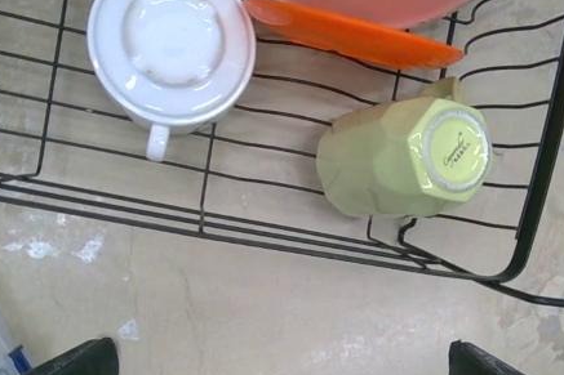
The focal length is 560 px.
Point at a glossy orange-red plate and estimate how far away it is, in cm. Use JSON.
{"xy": [347, 32], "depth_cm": 32.3}
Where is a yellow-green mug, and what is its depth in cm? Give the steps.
Position in the image: (398, 152)
Opposite edges: (386, 105), (426, 217)
Size in the image = √((426 − 386)² + (217 − 105)²) = 119 px
True size ≈ 7.4 cm
Distance from the camera = focal length × true size / size in the image = 560 × 7.4 / 119 = 34.8 cm
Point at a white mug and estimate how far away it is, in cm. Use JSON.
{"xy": [169, 38], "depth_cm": 34.9}
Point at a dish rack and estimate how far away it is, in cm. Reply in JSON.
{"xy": [553, 114], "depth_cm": 33.1}
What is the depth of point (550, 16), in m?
0.48
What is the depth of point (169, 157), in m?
0.43
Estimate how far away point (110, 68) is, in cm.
35.0
